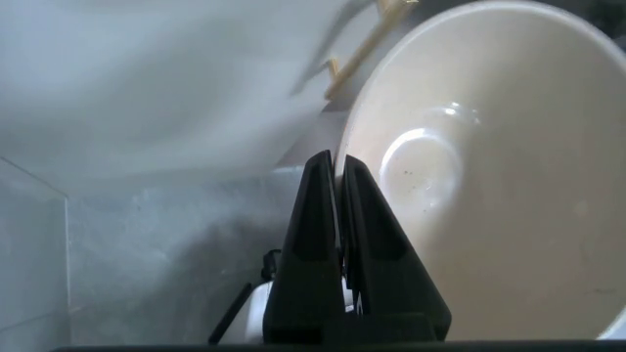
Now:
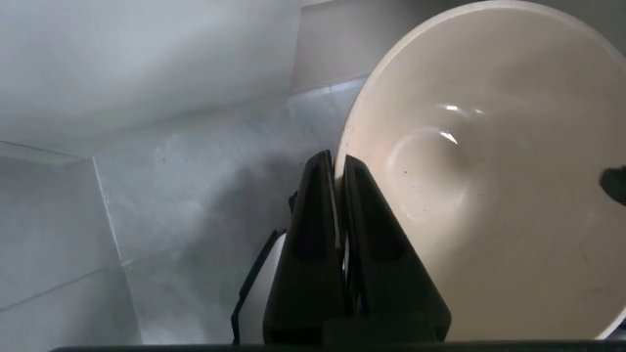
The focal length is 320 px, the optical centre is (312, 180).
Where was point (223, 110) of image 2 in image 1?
[214, 174]
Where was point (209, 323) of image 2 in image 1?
out of view
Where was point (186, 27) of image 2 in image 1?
[239, 119]
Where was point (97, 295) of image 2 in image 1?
[45, 341]
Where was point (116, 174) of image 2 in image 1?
[87, 216]
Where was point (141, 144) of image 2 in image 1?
[122, 191]
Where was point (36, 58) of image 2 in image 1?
[129, 121]
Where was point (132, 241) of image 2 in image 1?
[87, 286]
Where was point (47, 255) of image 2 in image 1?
[20, 289]
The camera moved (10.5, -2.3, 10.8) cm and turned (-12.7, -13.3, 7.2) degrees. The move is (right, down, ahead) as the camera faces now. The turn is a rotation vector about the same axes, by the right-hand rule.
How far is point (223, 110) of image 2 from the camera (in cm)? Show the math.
Match in image 1: (214, 174)
Lens distortion: small
With the camera's turn undone = (214, 174) rotated by (12.7, 13.3, -7.2) degrees = (285, 111)
Shift in x = 285 - 223 = 62 px
Pixels from centre = 285 - 312 = -27 px
Depth = (focal length * move right - pixels from centre * move ahead) / shift = (320 * 10.5 - (-27) * 10.8) / 62 = (3360 - (-291.6)) / 62 = 3651.6 / 62 = 58.9 cm
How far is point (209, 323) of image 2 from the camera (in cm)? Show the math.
Match in image 1: out of view, so can't triangulate
Estimated depth: about 70.4 cm
